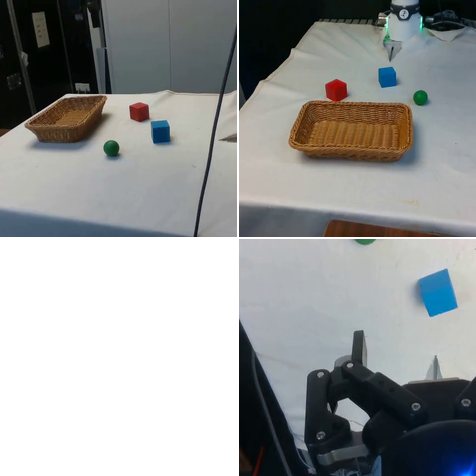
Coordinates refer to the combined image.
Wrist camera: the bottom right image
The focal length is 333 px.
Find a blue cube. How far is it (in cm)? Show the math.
Pixel: (438, 293)
Edges: (431, 274), (444, 312)
Size in the image = sqrt((444 - 431)^2 + (312 - 274)^2) = 40 px
Physical size ≈ 6.7 cm
Distance from the camera = focal length * physical size / size in the image = 333 * 6.7 / 40 = 55.8 cm
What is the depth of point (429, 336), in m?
0.67
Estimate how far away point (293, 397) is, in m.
0.81
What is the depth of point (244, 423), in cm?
120.3
